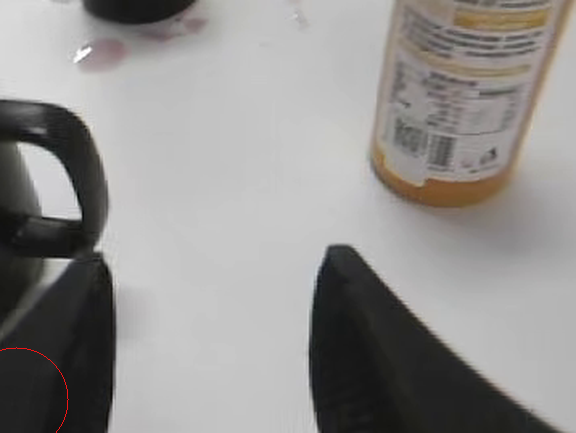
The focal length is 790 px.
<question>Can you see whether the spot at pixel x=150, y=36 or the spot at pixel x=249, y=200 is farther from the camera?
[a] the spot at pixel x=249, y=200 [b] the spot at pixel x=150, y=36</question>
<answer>b</answer>
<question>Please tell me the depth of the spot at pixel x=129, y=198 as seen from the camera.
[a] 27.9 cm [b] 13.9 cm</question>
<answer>a</answer>
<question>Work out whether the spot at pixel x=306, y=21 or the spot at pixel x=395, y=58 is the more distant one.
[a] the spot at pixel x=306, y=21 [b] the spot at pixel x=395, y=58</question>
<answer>a</answer>
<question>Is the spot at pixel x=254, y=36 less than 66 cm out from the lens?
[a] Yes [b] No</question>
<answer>a</answer>
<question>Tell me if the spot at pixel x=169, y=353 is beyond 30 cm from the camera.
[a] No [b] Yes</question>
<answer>a</answer>
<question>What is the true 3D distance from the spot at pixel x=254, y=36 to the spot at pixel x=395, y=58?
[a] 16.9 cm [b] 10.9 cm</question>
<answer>b</answer>
